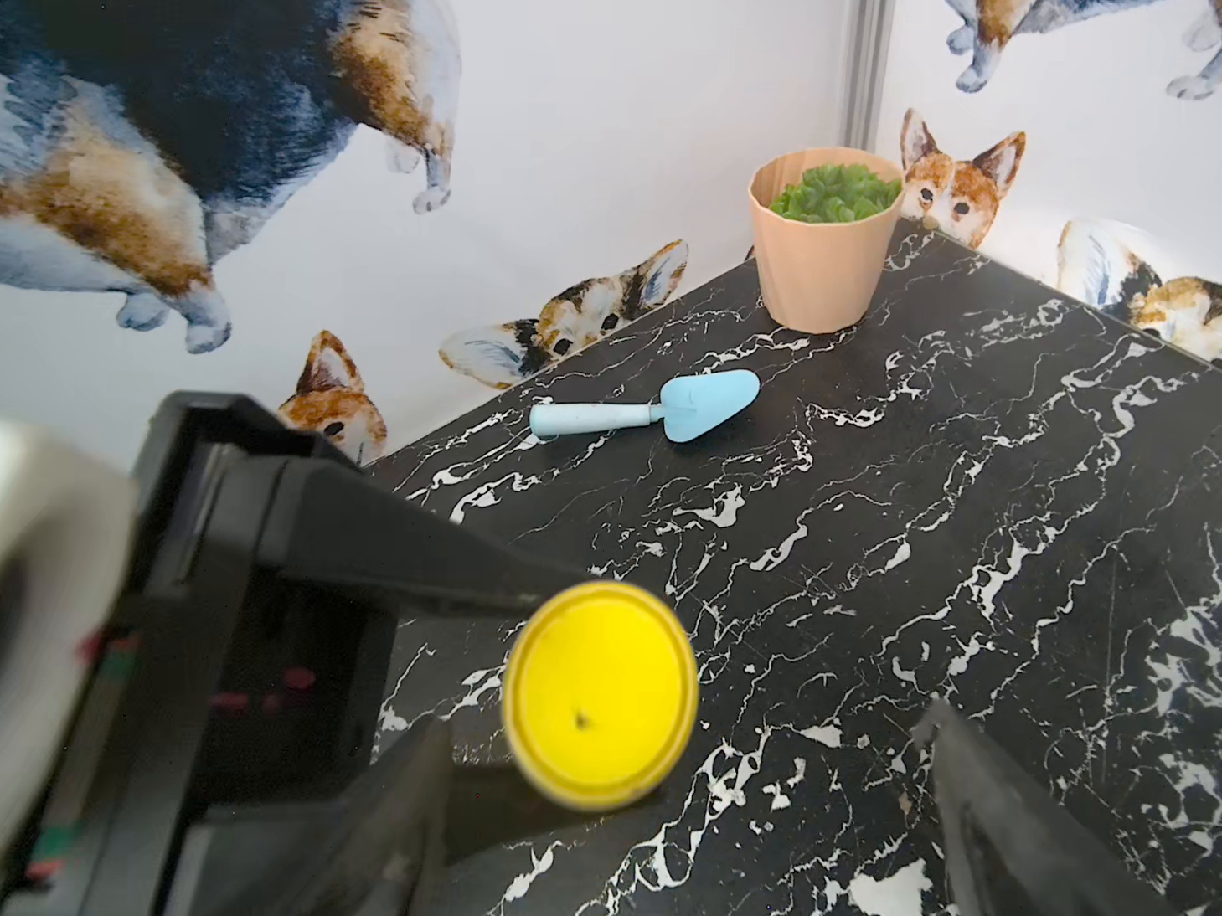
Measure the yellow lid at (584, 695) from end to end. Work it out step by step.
Real size: about 3.3 cm
Edge pixels: (502, 695), (697, 695)
Apparent size = 697 - 502 = 195 px
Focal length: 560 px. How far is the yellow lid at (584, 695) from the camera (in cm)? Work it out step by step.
Distance = focal length * real size / apparent size = 560 * 3.3 / 195 = 9.5 cm
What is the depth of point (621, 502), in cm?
45.0
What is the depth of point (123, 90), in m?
0.330
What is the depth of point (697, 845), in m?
0.066
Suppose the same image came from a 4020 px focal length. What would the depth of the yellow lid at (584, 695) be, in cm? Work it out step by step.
Distance = focal length * real size / apparent size = 4020 * 3.3 / 195 = 68.0 cm
